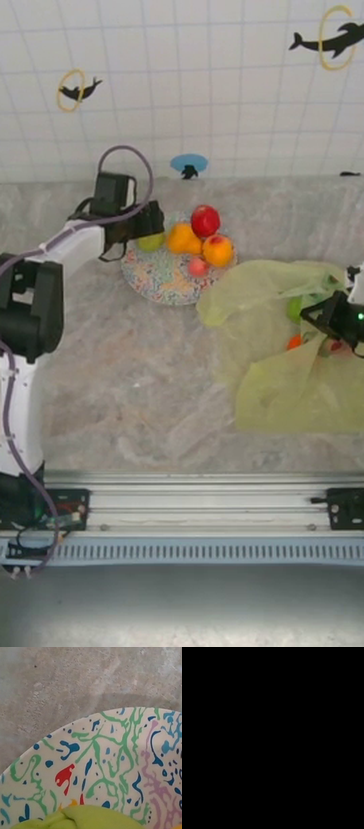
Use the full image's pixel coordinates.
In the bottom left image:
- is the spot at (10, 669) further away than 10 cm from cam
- yes
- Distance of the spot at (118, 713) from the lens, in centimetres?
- roughly 16.4 cm
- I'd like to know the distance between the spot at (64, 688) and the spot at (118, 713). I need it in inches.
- roughly 1.5 in
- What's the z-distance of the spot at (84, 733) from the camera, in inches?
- roughly 6.0 in
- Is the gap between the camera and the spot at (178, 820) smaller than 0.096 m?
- no
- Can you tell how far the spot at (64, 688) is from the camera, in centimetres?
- roughly 16.6 cm
